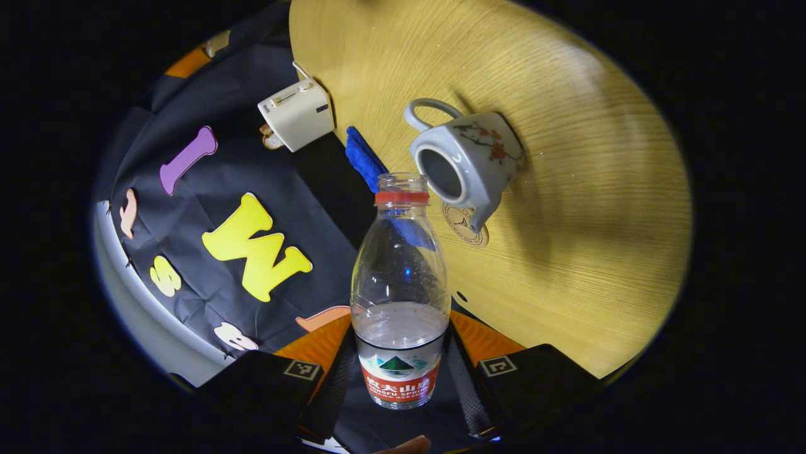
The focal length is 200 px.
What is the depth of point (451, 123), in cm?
7.9
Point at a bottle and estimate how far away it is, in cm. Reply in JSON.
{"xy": [398, 297], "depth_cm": 9.5}
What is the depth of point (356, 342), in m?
0.11
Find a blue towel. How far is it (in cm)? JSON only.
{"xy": [362, 158], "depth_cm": 43.0}
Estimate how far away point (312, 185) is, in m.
0.56
